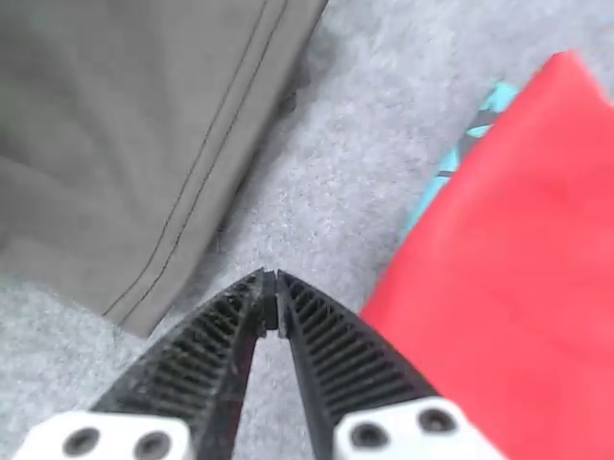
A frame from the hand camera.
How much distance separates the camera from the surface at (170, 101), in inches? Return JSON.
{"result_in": 7.1}
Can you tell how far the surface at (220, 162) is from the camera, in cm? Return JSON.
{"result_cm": 18.7}
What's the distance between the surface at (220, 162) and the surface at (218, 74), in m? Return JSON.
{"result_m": 0.037}
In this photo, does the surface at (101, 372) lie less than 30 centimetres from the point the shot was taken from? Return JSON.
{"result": true}
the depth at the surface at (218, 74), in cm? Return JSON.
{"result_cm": 18.3}
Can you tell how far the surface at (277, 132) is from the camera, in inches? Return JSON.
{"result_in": 7.5}
